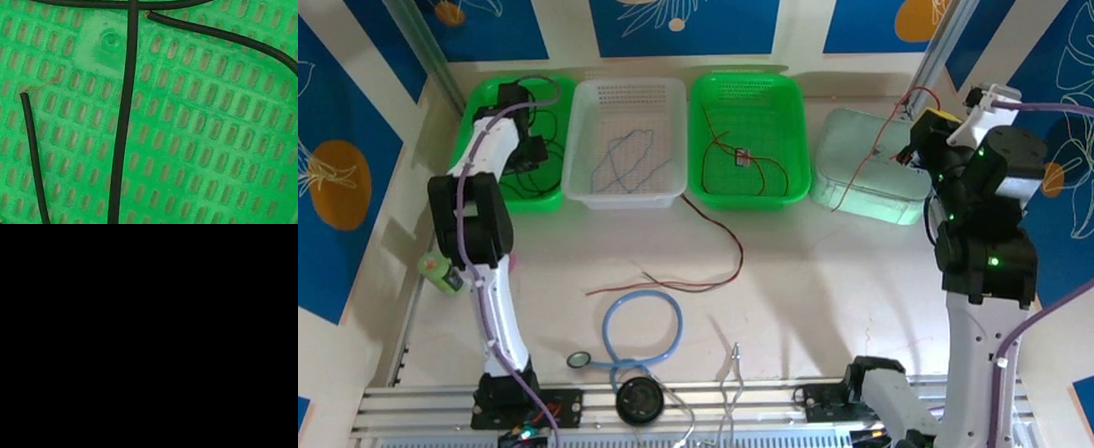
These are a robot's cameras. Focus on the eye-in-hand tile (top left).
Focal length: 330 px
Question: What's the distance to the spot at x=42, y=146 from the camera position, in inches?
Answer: 5.2 in

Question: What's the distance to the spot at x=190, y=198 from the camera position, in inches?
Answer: 5.4 in

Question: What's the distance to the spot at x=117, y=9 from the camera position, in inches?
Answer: 5.1 in

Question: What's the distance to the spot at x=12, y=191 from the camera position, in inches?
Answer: 5.2 in

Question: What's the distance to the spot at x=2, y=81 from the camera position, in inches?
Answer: 5.1 in

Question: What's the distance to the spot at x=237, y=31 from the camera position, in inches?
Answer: 5.2 in

